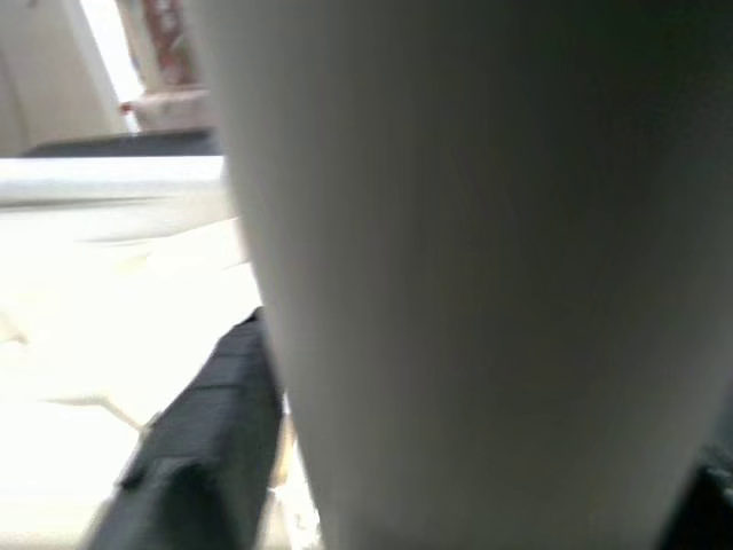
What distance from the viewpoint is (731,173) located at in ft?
0.175

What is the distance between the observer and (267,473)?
0.238 feet

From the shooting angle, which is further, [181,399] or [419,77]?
[181,399]

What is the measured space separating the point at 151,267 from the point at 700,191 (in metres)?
0.264

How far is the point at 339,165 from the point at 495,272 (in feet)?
0.068

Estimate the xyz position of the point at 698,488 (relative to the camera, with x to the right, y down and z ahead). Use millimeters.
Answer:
(45, 29, 62)

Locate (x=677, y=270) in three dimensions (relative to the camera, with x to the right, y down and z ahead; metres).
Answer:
(0.035, 0.000, 0.052)

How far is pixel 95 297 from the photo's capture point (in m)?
0.257

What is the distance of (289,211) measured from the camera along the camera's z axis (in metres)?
0.056

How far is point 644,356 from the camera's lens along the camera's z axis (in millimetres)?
55

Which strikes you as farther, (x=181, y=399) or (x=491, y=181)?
(x=181, y=399)

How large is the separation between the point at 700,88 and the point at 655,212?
12mm

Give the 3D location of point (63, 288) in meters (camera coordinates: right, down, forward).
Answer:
(-0.167, 0.009, 0.254)

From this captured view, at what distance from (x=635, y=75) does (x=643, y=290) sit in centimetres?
2.3

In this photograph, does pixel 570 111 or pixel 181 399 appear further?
pixel 181 399

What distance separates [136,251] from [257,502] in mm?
225

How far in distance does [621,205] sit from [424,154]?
0.070 feet

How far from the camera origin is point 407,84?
4.6 cm

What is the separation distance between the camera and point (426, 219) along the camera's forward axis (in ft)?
0.165

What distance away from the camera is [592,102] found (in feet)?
0.147

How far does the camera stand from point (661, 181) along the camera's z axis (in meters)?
0.048
